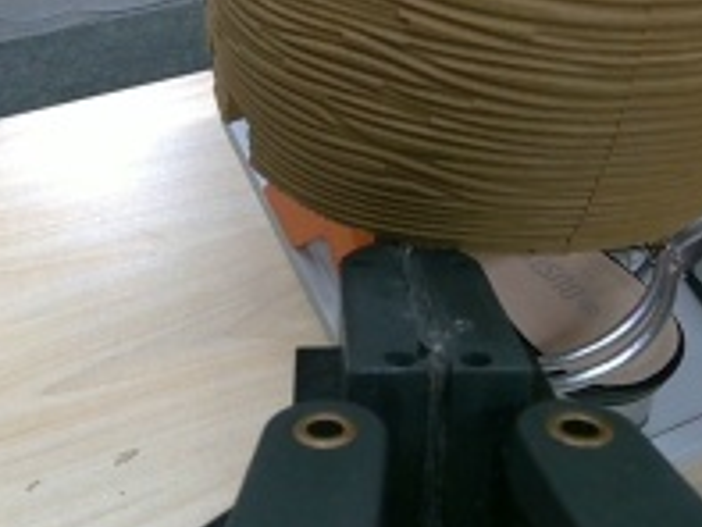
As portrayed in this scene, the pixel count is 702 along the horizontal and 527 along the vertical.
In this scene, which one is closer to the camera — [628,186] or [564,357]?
[628,186]

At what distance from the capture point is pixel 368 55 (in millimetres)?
109

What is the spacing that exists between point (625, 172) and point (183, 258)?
9.64 inches

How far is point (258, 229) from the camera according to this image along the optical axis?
347 millimetres

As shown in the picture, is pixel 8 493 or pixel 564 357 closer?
pixel 564 357

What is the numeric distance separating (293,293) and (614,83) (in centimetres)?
22.9

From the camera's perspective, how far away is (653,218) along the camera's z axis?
0.129 m

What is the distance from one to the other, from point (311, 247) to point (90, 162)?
12.8 centimetres

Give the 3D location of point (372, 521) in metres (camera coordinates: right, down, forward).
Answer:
(0.002, 0.020, 0.061)

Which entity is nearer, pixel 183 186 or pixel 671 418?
pixel 671 418

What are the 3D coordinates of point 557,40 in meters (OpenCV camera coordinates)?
(0.028, -0.030, 0.103)

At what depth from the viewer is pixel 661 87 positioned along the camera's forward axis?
10.9cm

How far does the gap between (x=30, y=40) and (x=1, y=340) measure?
140.1 centimetres

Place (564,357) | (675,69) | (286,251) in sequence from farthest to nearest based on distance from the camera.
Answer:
(286,251)
(564,357)
(675,69)

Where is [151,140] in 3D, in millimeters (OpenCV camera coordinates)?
(-100, -61, 383)

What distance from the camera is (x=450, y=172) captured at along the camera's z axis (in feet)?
0.391

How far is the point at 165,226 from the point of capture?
13.68 inches

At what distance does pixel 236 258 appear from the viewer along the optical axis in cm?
33.6

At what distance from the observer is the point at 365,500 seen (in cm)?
6.3

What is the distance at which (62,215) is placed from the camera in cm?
35.0

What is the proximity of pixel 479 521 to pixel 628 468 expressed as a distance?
0.065ft

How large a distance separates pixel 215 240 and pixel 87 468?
0.369 ft

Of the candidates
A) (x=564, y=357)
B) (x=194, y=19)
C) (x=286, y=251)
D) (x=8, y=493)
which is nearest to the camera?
(x=564, y=357)
